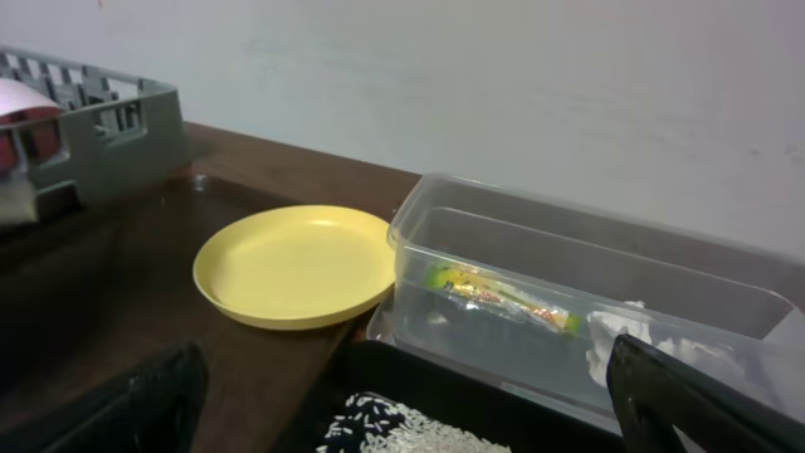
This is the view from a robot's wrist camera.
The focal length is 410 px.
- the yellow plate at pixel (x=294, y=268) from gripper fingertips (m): 0.31
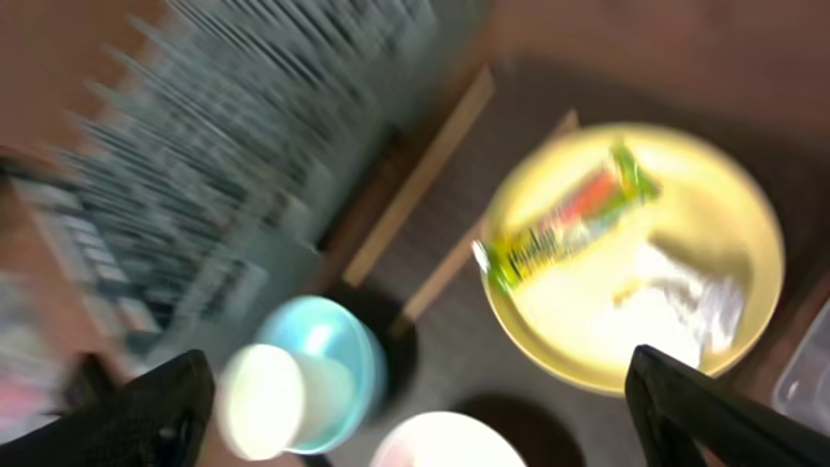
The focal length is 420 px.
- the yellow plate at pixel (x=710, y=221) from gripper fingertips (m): 0.28
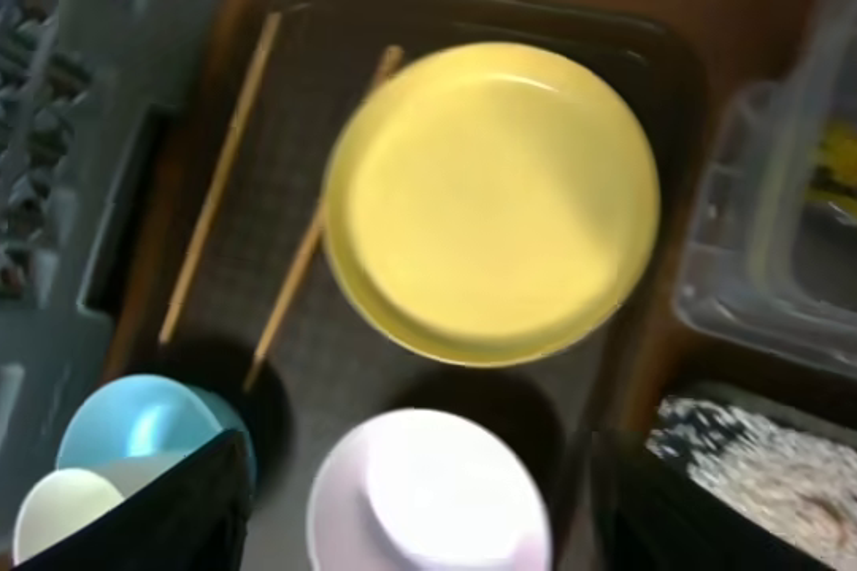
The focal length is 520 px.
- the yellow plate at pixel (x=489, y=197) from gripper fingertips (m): 0.23
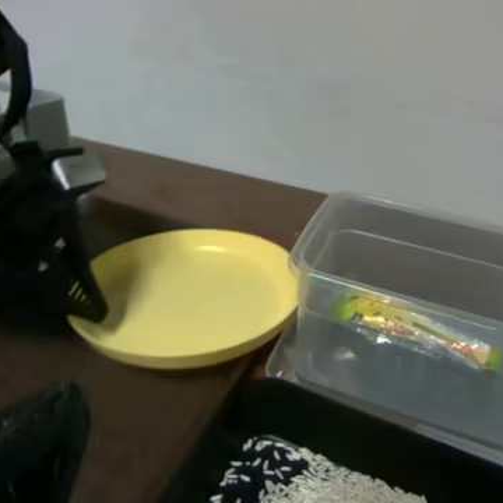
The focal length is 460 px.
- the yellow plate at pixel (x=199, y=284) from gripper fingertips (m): 0.32
